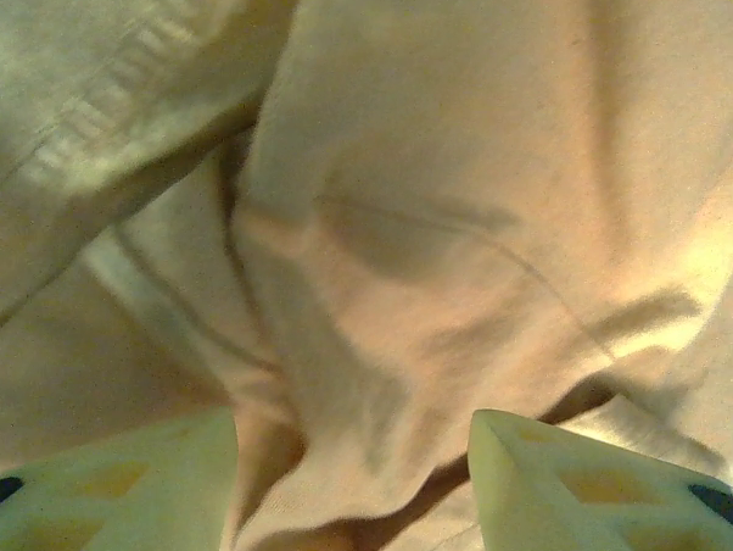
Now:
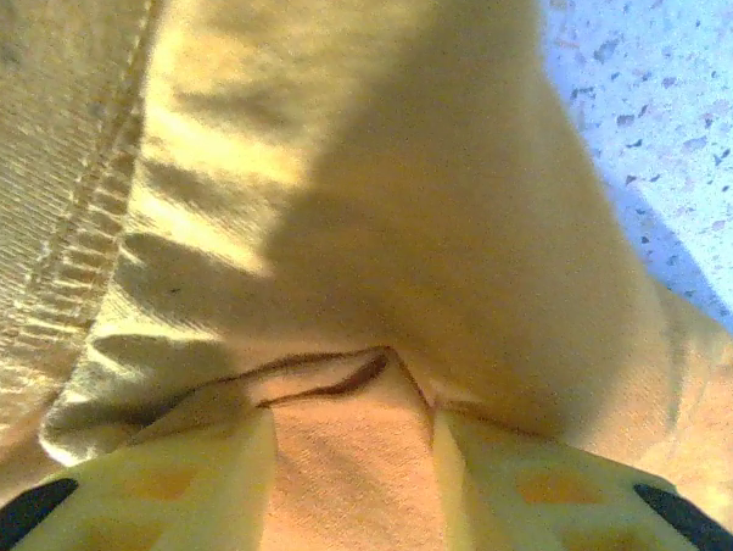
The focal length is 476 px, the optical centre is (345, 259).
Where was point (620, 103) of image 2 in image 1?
out of view
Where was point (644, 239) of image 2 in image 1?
out of view
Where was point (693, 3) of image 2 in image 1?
out of view
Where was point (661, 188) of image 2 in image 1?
out of view
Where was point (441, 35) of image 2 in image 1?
out of view
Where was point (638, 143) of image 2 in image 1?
out of view
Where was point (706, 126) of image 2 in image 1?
out of view
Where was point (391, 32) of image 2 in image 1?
out of view
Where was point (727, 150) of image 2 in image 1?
out of view
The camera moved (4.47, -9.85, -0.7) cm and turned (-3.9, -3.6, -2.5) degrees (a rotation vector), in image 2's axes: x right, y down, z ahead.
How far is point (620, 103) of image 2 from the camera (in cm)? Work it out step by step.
In image 1: out of view, so can't triangulate
Depth by eye ≈ 8.4 cm
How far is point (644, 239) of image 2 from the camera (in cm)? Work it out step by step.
In image 1: out of view, so can't triangulate
Depth by eye ≈ 10.0 cm
